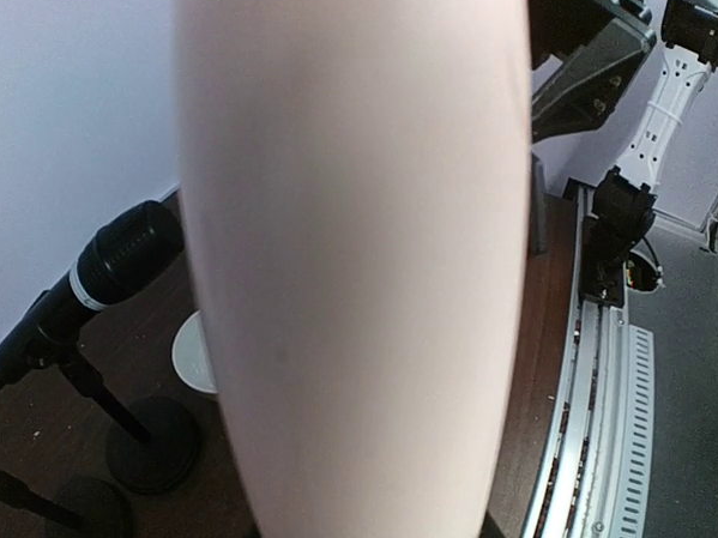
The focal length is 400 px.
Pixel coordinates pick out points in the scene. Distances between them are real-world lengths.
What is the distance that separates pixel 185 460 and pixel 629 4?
1.568 feet

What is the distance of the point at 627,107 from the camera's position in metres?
0.565

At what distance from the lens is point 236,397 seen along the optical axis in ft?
0.165

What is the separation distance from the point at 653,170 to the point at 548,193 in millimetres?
337

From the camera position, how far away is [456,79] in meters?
0.037

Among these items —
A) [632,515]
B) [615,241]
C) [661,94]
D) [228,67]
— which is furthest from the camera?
[615,241]

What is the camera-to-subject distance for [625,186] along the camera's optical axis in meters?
0.438

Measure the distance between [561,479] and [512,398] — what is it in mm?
105

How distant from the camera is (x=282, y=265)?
4.2cm

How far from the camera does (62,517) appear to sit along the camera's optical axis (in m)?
0.252

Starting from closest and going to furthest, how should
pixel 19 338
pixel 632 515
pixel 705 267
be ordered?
pixel 19 338, pixel 632 515, pixel 705 267

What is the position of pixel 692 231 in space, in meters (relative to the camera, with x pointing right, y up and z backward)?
(0.638, 0.078, -0.592)

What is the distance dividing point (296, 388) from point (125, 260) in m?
0.191

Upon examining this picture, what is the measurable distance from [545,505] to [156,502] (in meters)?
0.380

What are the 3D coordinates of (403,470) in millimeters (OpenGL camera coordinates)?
(6, -26, -48)

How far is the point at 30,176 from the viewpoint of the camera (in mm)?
458

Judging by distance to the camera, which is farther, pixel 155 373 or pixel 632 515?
pixel 155 373

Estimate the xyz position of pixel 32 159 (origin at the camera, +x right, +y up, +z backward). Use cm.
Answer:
(-48.5, 16.6, -45.4)

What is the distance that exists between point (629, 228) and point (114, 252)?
21.75 inches

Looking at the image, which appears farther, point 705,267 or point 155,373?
point 705,267

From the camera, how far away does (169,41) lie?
2.003 ft

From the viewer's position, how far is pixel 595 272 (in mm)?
512
